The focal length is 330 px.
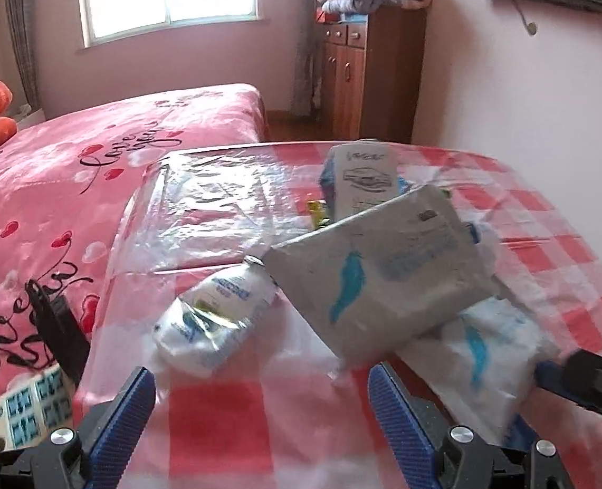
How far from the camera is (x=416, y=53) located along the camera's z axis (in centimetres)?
133.1

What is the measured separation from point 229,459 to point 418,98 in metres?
1.739

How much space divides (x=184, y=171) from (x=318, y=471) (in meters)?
0.356

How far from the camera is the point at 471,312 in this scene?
20.3 centimetres

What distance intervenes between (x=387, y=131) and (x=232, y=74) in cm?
137.8

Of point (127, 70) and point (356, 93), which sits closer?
point (356, 93)

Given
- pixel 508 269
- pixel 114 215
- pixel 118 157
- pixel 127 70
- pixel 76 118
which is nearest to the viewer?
pixel 508 269

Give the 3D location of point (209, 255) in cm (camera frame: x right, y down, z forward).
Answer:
(-7.6, 0.9, 26.3)

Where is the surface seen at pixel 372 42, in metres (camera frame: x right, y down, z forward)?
(0.361, -0.954, 1.290)

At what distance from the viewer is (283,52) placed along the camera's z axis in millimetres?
2206

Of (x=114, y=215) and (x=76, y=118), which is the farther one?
(x=76, y=118)

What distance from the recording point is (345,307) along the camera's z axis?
18.4 cm

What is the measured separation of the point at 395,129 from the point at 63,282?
1.631 m

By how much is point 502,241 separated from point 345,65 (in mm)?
1618

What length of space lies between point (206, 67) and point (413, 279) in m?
2.560

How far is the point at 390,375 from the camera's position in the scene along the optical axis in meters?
0.099

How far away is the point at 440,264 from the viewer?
0.201 meters

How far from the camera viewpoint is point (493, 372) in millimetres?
156

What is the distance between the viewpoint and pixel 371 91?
1455 millimetres

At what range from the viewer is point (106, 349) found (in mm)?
183

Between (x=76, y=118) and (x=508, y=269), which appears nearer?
(x=508, y=269)

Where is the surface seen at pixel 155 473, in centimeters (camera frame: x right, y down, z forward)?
(-7.5, 12.0, 12.6)

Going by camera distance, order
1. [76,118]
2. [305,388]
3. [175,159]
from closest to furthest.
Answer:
[305,388] < [175,159] < [76,118]
